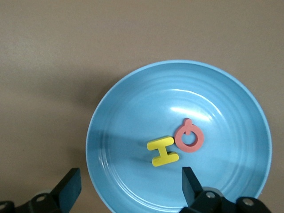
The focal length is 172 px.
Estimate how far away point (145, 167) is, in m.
0.208
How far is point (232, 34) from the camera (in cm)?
19.5
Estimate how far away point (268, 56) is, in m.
0.195
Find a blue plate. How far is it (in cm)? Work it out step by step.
Position in the image: (230, 106)
Opposite edges: (86, 153), (265, 119)
Span in pixels = sqrt((265 - 86)**2 + (153 - 119)**2) = 182 px
Actual span ~ 19.2 cm
Depth = focal length * actual span / span in pixels = 172 * 19.2 / 182 = 18.1 cm
